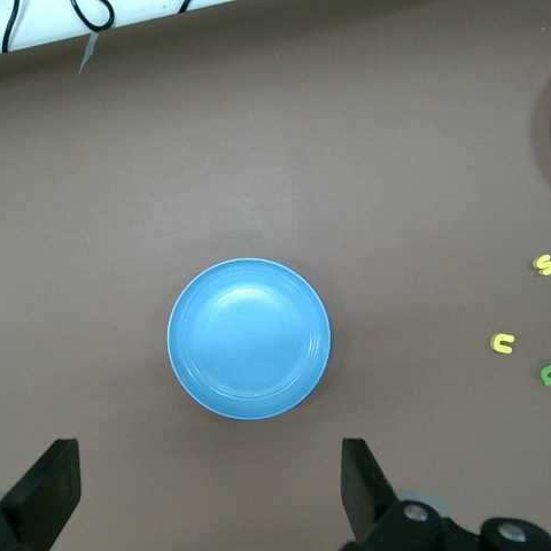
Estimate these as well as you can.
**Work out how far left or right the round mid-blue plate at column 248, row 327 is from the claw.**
right 2.0 centimeters

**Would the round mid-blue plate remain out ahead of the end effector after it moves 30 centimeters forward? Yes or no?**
yes

